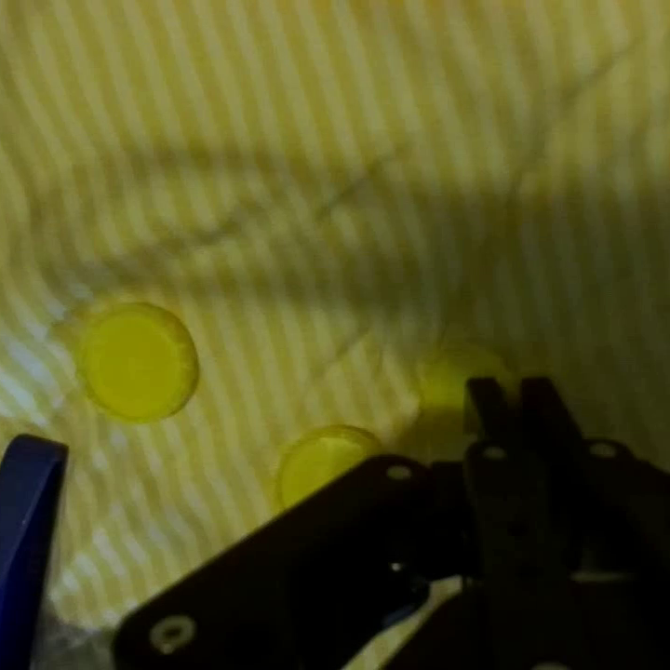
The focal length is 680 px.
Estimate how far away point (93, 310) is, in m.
0.18
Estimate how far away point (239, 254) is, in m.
0.17
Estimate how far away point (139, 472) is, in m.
0.19
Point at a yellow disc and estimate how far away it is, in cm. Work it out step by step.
Location: (138, 356)
Opposite edges: (115, 306), (161, 417)
Size in the image = √((161 − 115)² + (417 − 306)²) = 120 px
Physical size ≈ 3.2 cm
Depth = focal length × physical size / size in the image = 680 × 3.2 / 120 = 18.1 cm
